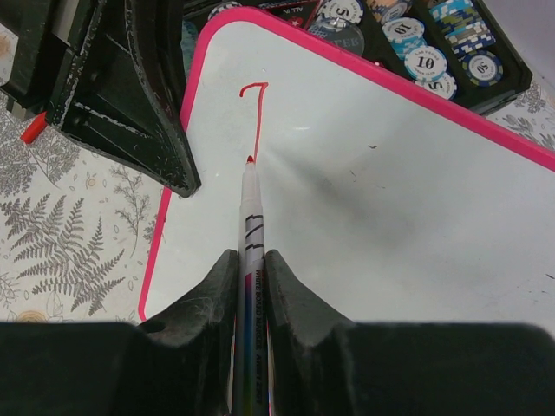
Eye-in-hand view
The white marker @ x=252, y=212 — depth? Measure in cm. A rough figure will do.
about 15 cm
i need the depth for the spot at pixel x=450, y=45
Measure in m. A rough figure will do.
about 0.37 m
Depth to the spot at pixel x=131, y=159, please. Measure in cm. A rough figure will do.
about 21 cm
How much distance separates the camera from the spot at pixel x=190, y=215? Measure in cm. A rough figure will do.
about 24 cm
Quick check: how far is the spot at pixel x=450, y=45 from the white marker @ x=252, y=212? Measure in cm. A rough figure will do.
about 33 cm
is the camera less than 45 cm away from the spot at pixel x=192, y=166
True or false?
true
